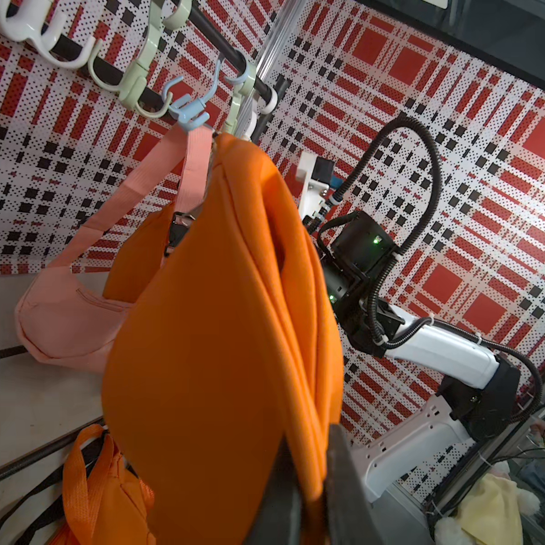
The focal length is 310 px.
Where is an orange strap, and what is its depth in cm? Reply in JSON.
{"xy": [83, 491], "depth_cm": 39.7}
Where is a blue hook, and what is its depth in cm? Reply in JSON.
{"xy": [186, 110], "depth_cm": 41.0}
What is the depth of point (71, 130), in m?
0.61
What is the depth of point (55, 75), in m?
0.54
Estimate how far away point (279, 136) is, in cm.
88.6
